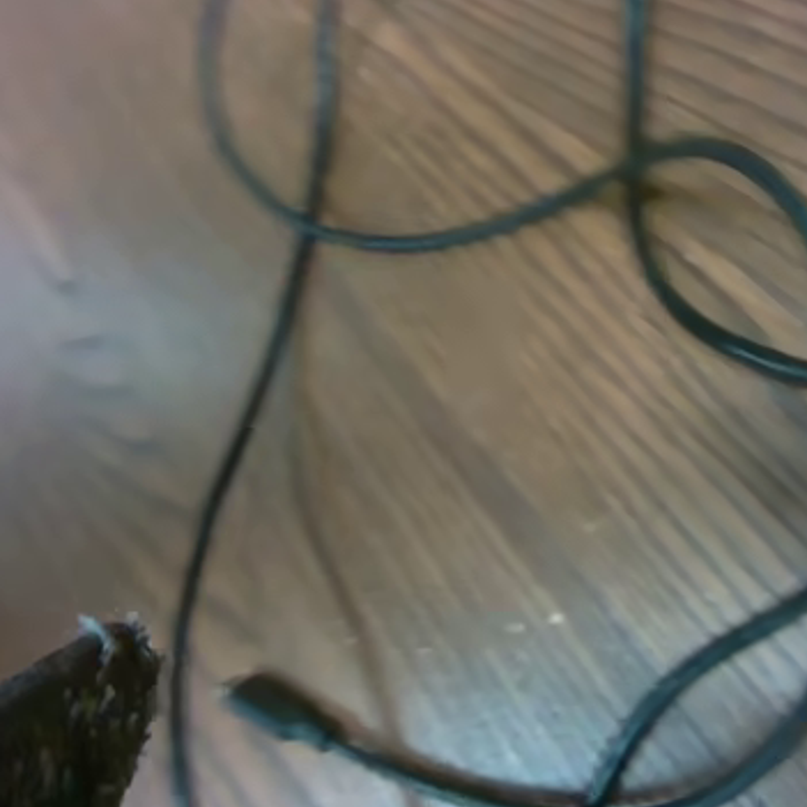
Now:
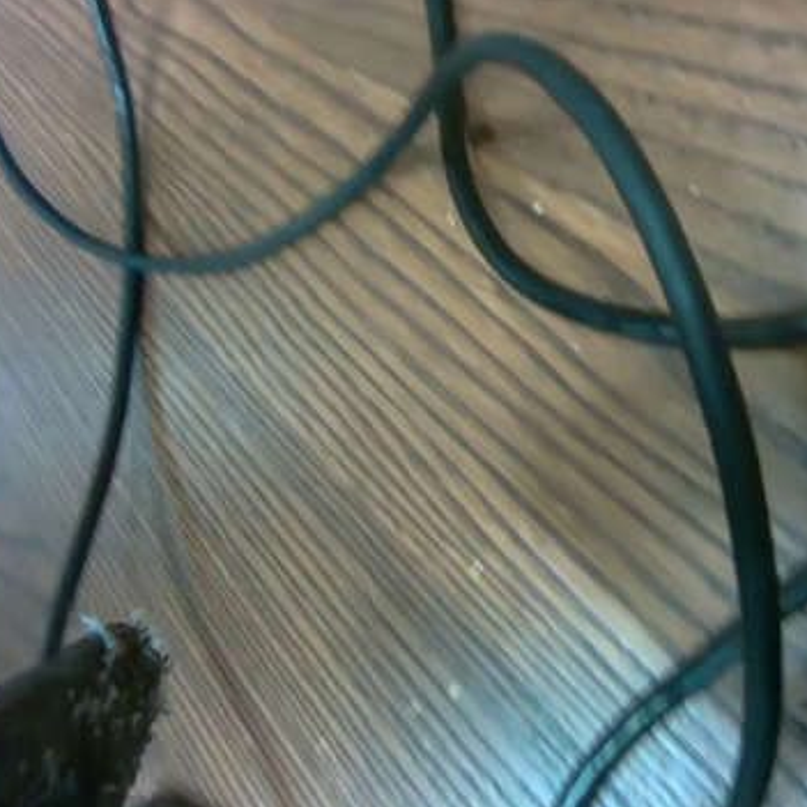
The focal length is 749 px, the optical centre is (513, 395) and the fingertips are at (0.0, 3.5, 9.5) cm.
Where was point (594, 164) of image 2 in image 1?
[745, 237]
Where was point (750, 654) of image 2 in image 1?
out of view
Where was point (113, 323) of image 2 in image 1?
[275, 277]
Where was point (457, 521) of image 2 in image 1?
[581, 489]
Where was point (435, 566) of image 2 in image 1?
[555, 521]
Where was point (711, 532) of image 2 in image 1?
[791, 524]
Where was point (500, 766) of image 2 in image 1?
[585, 680]
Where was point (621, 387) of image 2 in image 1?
[738, 406]
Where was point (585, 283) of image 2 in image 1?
[726, 324]
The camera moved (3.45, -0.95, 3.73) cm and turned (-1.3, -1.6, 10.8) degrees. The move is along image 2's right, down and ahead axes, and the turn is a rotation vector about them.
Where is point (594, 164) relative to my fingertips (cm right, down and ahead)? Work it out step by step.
Same point in image 1: (745, 237)
Lens distortion: small
Without the rotation = (745, 237) rotated by (1.3, 1.6, -10.8) degrees = (733, 174)
Disparity in x = 733 − 594 = 139 px
Pixels from centre = 733 − 513 = 220 px
Depth = (focal length × move right − pixels from centre × move ahead) ÷ disparity = (749 × 3.45 − 220 × 3.73) ÷ 139 = (2584.05 − 820.6) ÷ 139 = 1763.45 ÷ 139 = 12.7 cm
Right of the camera = (x − centre x) × depth ÷ focal length = (594 − 513) × 12.7 ÷ 749 = 1.4 cm
Down from the camera = (y − centre y) × depth ÷ focal length = (164 − 395) × 12.7 ÷ 749 = -3.9 cm
Offset = (right, down, depth) − fingertips = (1.4, -3.9, 12.7) − (0.0, 3.5, 9.5) = (1.4, -7.4, 3.2) cm
Is that point where the fingertips would close? no
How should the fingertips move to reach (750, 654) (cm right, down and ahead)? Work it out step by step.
Same point in image 1: out of view, so can't triangulate
Depth by eye ≈ 9.2 cm
Right of the camera = (x − centre x) × depth ÷ focal length = (750 − 513) × 9.2 ÷ 749 = 2.9 cm
Down from the camera = (y − centre y) × depth ÷ focal length = (654 − 395) × 9.2 ÷ 749 = 3.2 cm
Offset = (right, down, depth) − fingertips = (2.9, 3.2, 9.2) − (0.0, 3.5, 9.5) = (2.9, -0.3, -0.3) cm
Is that point where the fingertips would close? maybe
